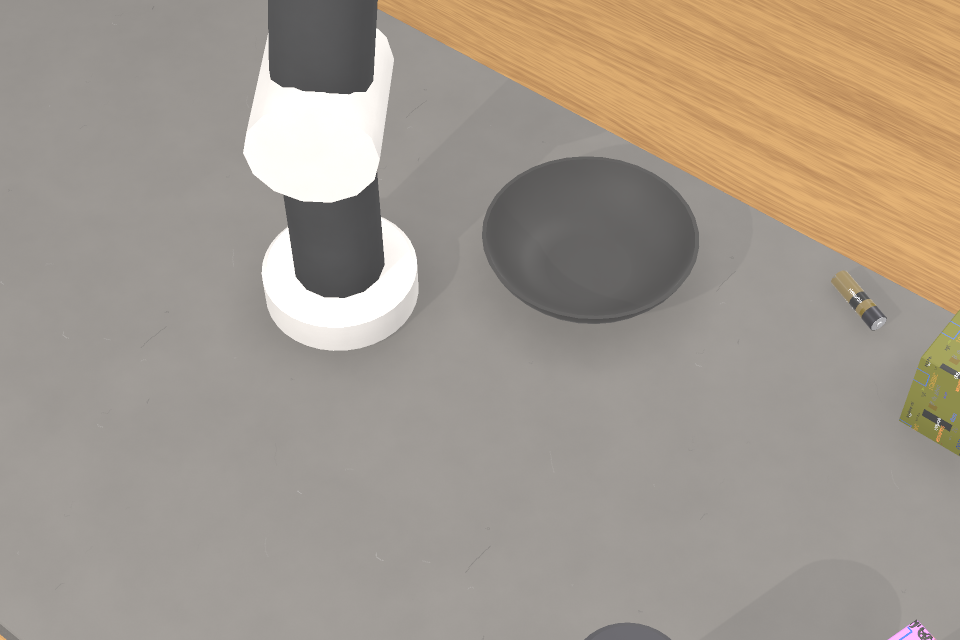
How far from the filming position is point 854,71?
2374 mm

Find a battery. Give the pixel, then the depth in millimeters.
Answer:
(858,300), 1148 millimeters

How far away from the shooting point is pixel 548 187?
3.950 ft

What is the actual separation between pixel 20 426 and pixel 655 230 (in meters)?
0.484

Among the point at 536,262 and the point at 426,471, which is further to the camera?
the point at 536,262

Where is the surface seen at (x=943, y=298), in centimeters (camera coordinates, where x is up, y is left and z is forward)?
(2.9, -61.8, 209.8)

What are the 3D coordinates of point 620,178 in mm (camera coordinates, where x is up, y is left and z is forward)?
(108, -107, 1203)

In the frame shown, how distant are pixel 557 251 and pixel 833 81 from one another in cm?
129.8

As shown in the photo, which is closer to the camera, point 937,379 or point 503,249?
point 937,379

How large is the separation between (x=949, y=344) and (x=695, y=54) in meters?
1.419

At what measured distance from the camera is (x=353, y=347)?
1.132m

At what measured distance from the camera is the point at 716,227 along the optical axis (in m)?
1.210

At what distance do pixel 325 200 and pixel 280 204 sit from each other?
213 millimetres

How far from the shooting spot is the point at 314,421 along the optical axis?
43.29 inches

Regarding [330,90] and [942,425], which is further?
[942,425]

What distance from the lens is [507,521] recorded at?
41.26 inches

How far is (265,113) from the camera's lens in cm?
96.6

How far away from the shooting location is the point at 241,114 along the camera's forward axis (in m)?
1.290
